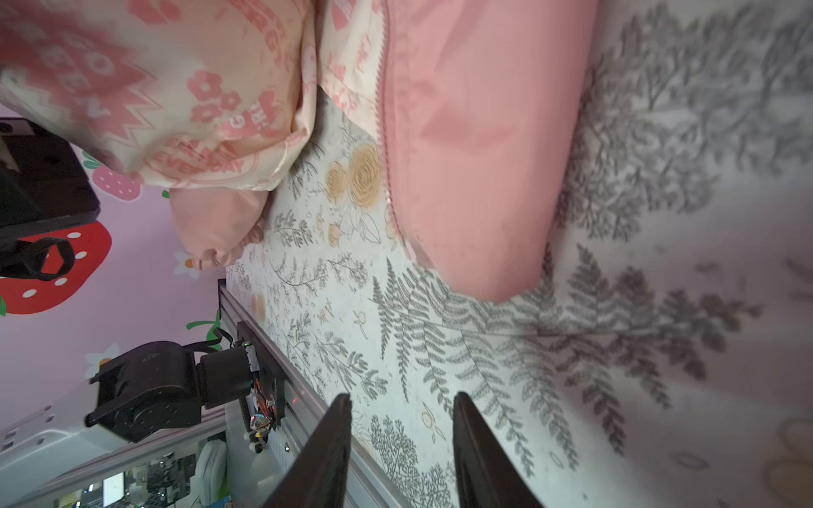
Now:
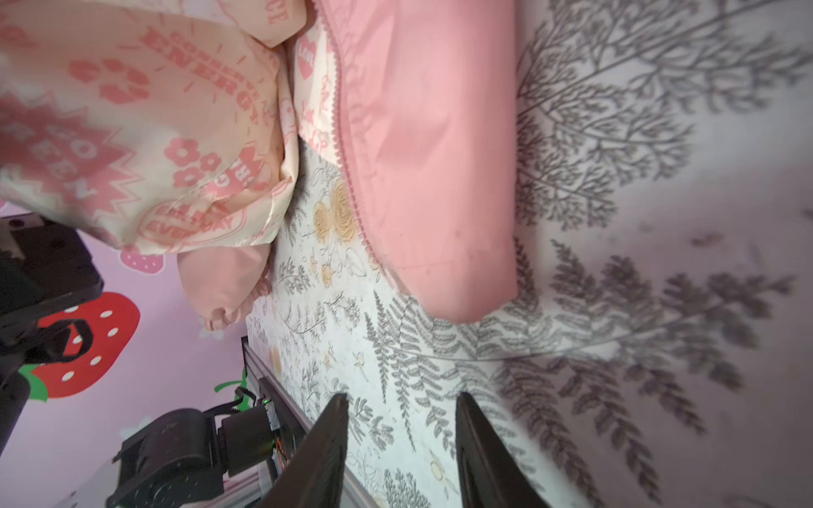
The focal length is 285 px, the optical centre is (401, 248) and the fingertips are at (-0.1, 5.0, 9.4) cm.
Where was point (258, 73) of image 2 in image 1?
[289, 12]
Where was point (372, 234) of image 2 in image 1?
[402, 207]
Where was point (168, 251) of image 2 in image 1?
[173, 185]
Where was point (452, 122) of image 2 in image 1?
[519, 126]
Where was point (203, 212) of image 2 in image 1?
[211, 150]
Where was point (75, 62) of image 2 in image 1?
out of view
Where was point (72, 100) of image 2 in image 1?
[99, 10]
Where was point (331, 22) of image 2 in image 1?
out of view
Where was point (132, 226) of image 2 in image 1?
[141, 154]
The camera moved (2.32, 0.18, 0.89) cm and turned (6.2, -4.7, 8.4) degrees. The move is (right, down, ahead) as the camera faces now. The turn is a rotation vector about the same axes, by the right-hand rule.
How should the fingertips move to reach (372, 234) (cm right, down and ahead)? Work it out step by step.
Match in image 1: (402, 207)
Lens distortion: small
Without the rotation = (402, 207) rotated by (-6.2, 4.7, -8.4) degrees = (422, 237)
Shift in x = 422 − 372 = 50 px
Pixels from centre = 422 − 401 = 21 px
Depth = (focal length × move right − pixels from centre × move ahead) ÷ shift = (285 × 2.32 − 21 × 0.89) ÷ 50 = (661.2 − 18.69) ÷ 50 = 642.51 ÷ 50 = 12.9 cm
Right of the camera = (x − centre x) × depth ÷ focal length = (372 − 401) × 12.9 ÷ 285 = -1.3 cm
Down from the camera = (y − centre y) × depth ÷ focal length = (234 − 248) × 12.9 ÷ 285 = -0.6 cm
Offset = (right, down, depth) − fingertips = (-1.3, -0.6, 12.9) − (-0.1, 5.0, 9.4) = (-1.2, -5.6, 3.5) cm
Would closing now pinch that exact spot? no
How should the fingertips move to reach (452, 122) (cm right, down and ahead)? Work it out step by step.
Match in image 1: (519, 126)
Lens distortion: small
Without the rotation = (519, 126) rotated by (-6.2, 4.7, -8.4) degrees = (524, 140)
Shift in x = 524 − 452 = 72 px
Pixels from centre = 524 − 401 = 123 px
Depth = (focal length × move right − pixels from centre × move ahead) ÷ shift = (285 × 2.32 − 123 × 0.89) ÷ 72 = (661.2 − 109.47) ÷ 72 = 551.73 ÷ 72 = 7.7 cm
Right of the camera ≈ 1.4 cm
Down from the camera ≈ -3.2 cm
Offset = (right, down, depth) − fingertips = (1.4, -3.2, 7.7) − (-0.1, 5.0, 9.4) = (1.5, -8.2, -1.7) cm
Would closing now pinch that exact spot? no
